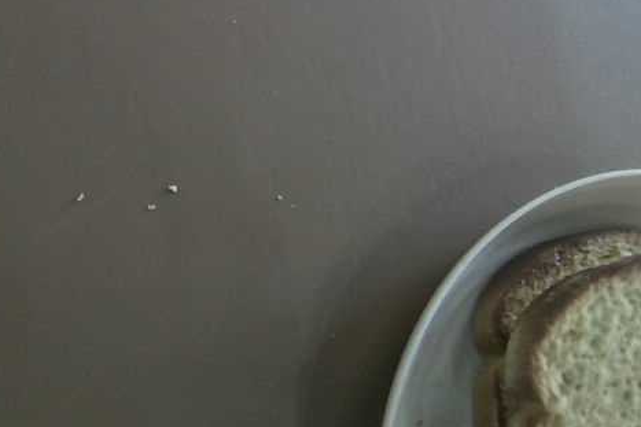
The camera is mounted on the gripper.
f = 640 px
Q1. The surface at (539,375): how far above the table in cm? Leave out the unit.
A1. 4.2

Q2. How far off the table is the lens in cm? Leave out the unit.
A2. 21.1

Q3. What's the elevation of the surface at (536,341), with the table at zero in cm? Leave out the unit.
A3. 4.1

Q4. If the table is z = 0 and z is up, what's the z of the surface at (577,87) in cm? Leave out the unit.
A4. 0.0

